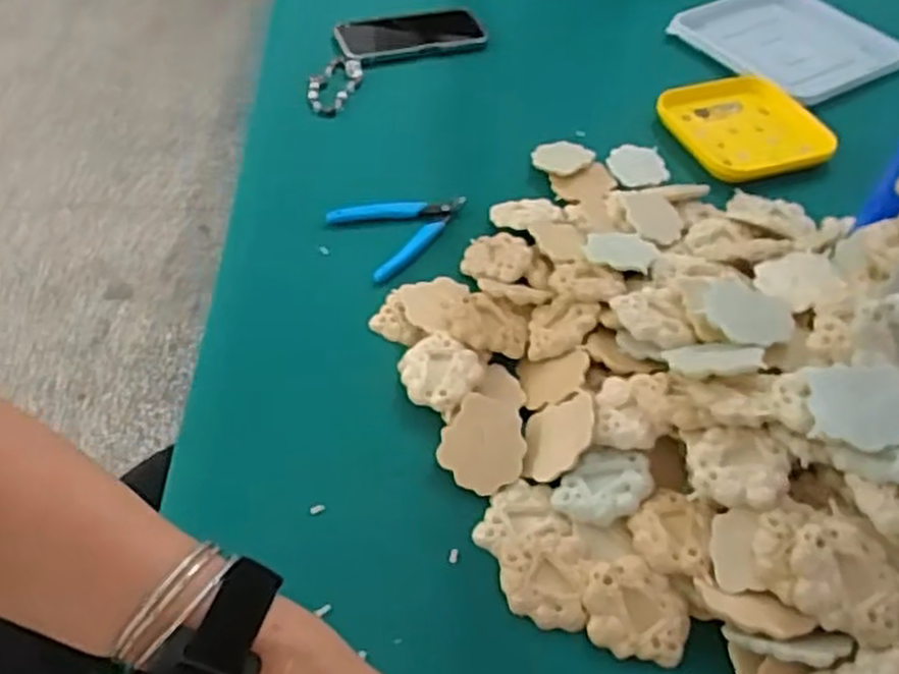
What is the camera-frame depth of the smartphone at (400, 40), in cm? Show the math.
Edges: (336, 46), (482, 26)
Real span across the line of sight: about 17.3 cm
Apparent span = sqrt((482 - 336)^2 + (46 - 26)^2) = 147 px
Focal length: about 800 px
Depth = focal length * real span / apparent span = 800 * 17.3 / 147 = 94.1 cm
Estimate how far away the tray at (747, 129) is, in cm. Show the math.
Edges: (656, 101), (836, 148)
Real span across the line of sight: about 19.5 cm
Apparent span = sqrt((836 - 656)^2 + (148 - 101)^2) = 186 px
Depth = focal length * real span / apparent span = 800 * 19.5 / 186 = 83.9 cm
